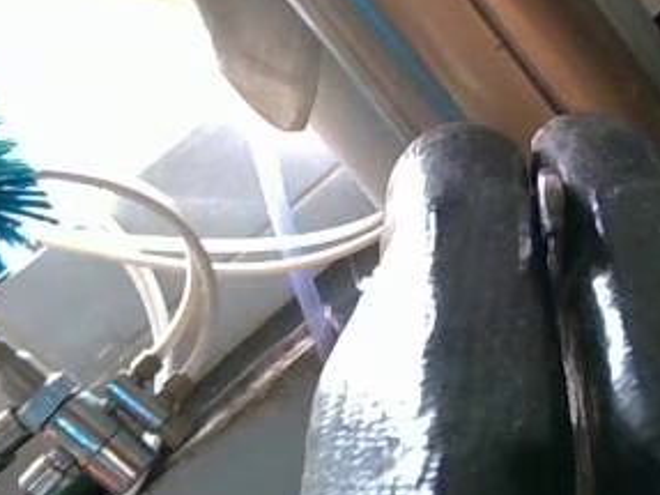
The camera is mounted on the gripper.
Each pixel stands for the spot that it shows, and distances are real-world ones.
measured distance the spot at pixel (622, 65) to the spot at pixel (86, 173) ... 23 cm
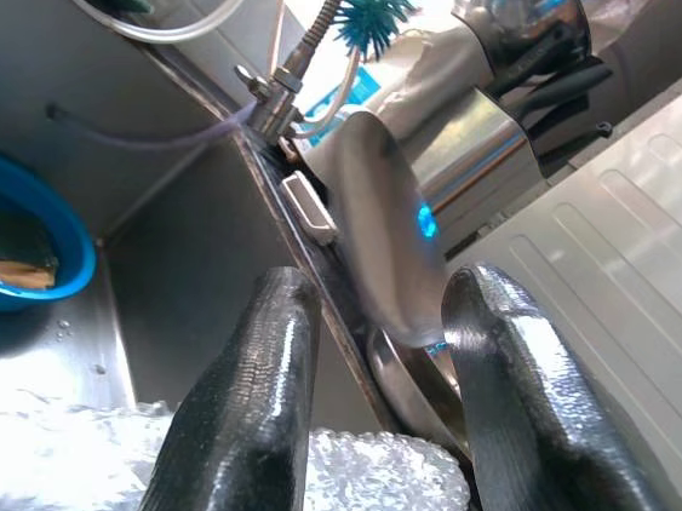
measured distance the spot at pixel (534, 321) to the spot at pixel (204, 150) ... 52 cm
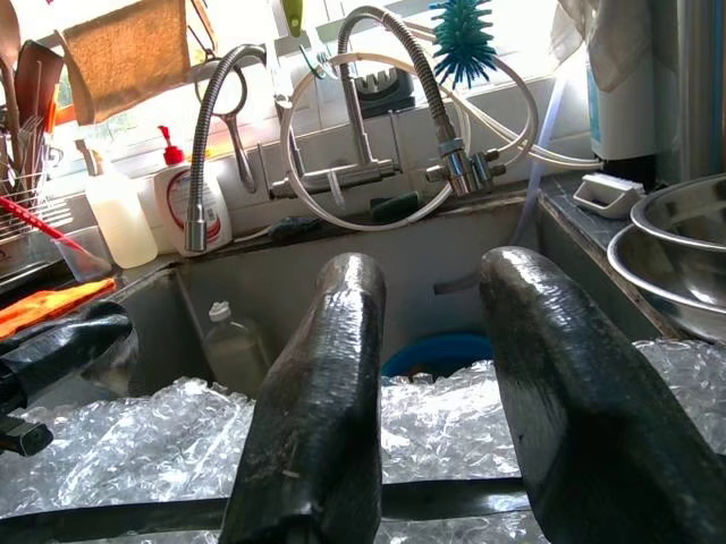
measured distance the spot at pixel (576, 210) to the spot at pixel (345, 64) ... 33 cm
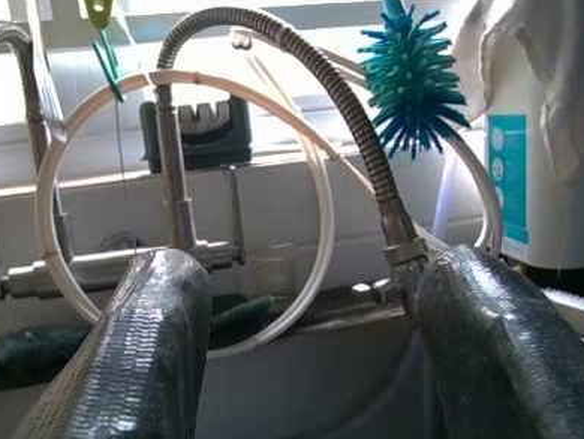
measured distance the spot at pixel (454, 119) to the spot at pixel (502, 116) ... 14 cm
